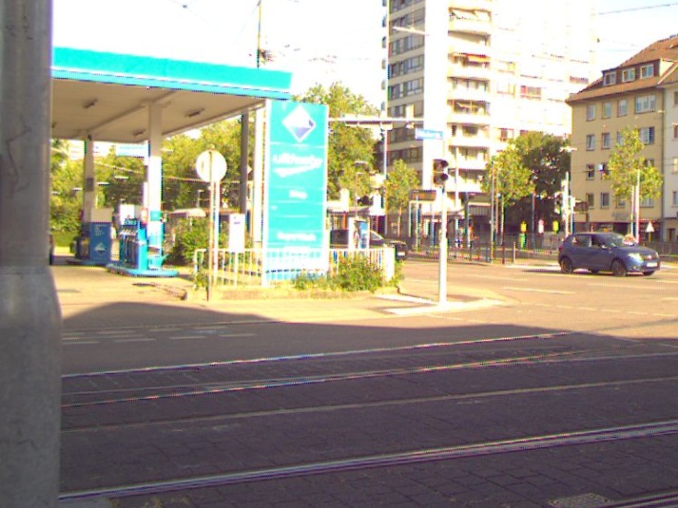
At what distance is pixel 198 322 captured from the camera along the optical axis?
14.3m

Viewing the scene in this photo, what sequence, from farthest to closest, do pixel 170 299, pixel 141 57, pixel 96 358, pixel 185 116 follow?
pixel 185 116 → pixel 141 57 → pixel 170 299 → pixel 96 358

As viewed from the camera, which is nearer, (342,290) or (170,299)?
(170,299)

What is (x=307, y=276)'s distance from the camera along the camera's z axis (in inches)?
757

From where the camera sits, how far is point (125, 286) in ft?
64.5

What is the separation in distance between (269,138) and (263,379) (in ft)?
39.2

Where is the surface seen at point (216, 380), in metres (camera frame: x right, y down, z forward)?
(-1.05, 1.05, 8.32)

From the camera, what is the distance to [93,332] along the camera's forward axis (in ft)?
41.7

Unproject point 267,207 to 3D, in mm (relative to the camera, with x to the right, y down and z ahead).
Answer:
(-1472, -955, 19867)

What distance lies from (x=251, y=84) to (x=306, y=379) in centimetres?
1663

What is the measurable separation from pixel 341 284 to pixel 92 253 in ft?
49.1

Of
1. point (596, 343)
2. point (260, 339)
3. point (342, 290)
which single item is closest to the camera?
point (596, 343)

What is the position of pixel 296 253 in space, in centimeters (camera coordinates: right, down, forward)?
(-87, -2, 1997)

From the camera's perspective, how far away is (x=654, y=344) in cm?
1084

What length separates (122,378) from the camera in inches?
325

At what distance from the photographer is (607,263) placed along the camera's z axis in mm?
32347

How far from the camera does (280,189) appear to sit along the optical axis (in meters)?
19.9

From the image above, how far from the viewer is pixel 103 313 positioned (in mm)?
15270

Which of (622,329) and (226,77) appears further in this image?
(226,77)

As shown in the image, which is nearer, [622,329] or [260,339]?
[260,339]

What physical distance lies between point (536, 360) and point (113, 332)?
5.98 metres

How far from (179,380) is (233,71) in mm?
16452

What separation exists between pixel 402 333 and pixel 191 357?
10.7 ft
